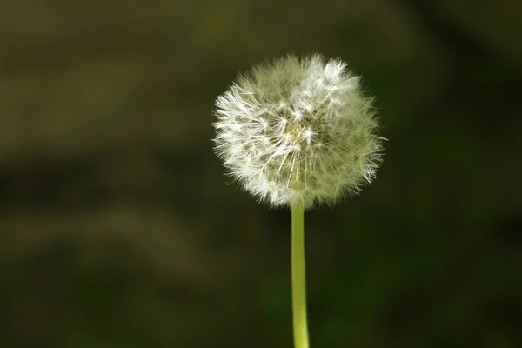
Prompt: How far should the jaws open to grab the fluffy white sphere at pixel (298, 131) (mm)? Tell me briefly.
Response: Just about 44 millimetres.

